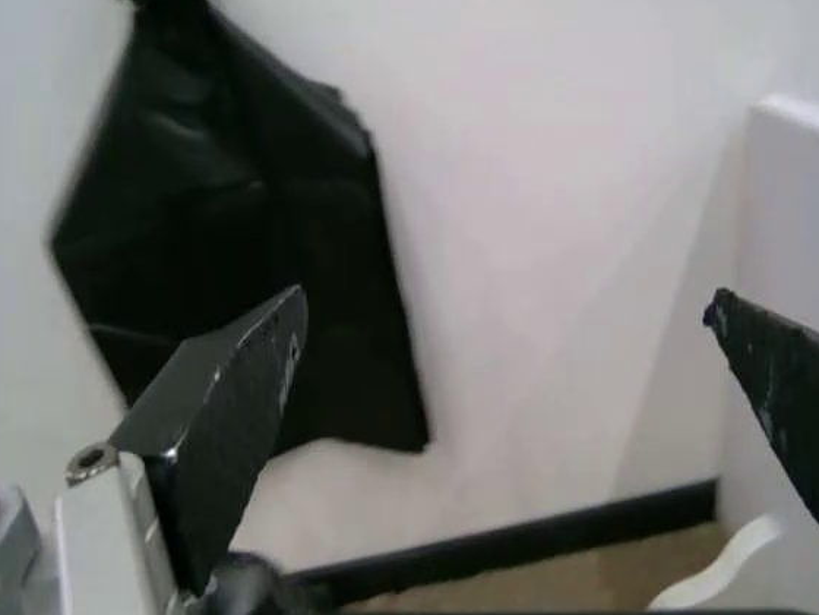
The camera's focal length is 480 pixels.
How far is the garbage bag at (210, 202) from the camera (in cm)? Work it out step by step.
Actual span ≈ 29.2 cm
Edges: (53, 233), (377, 170)
Span in pixels = √((377 − 53)² + (233 − 170)²) = 330 px
Distance = focal length × actual span ÷ span in pixels = 480 × 29.2 ÷ 330 = 42.5 cm
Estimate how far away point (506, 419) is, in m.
0.549
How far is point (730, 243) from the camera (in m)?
0.486
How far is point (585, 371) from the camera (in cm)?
53.1
